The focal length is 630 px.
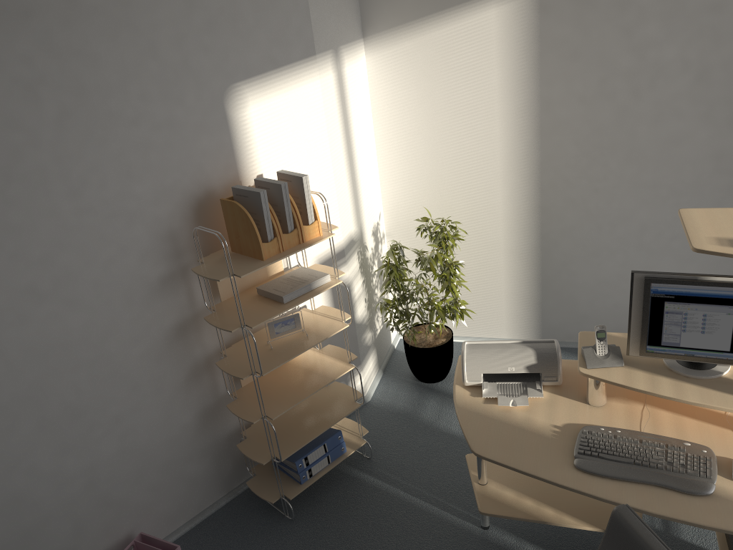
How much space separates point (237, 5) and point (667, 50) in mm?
2311

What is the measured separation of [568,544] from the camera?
9.56 ft

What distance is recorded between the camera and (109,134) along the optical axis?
258cm

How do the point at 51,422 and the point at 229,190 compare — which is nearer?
the point at 51,422

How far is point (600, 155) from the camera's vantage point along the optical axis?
3814 millimetres

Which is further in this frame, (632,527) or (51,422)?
(51,422)

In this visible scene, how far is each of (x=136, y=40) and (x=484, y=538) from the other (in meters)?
2.69

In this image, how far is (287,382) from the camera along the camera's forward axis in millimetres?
3266

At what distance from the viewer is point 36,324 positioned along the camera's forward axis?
254 cm

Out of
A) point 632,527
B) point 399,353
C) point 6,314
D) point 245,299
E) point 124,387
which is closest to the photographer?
point 632,527

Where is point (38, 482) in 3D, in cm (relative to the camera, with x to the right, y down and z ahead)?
(-139, 87, 268)

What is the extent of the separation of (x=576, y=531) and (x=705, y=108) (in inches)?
93.9

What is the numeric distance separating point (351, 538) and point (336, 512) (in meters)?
0.19

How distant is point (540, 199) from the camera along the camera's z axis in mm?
4035

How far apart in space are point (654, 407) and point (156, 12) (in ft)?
8.55

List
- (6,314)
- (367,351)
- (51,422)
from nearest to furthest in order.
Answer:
(6,314) < (51,422) < (367,351)

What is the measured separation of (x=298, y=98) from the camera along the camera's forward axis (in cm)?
323

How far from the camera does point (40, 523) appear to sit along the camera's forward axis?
2724 millimetres

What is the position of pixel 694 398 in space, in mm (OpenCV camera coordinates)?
(1224, 461, 2368)

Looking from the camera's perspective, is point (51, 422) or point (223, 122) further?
point (223, 122)

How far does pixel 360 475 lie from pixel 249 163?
1.78 meters

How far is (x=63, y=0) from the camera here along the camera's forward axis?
2.36 m

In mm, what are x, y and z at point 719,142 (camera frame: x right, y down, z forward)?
(1999, -752, 3593)
